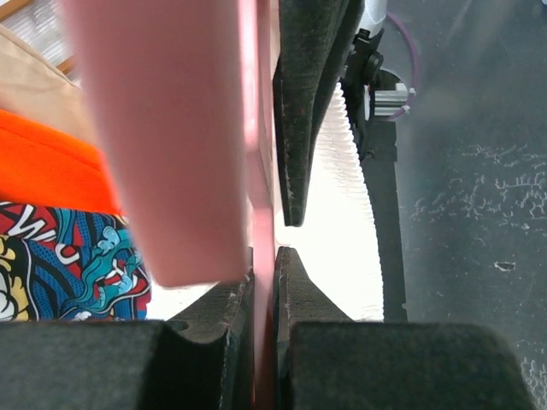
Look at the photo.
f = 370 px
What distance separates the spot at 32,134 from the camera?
367 millimetres
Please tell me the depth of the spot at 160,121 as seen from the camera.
71 millimetres
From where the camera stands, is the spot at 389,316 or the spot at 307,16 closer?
The spot at 307,16
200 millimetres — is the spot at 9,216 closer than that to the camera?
No
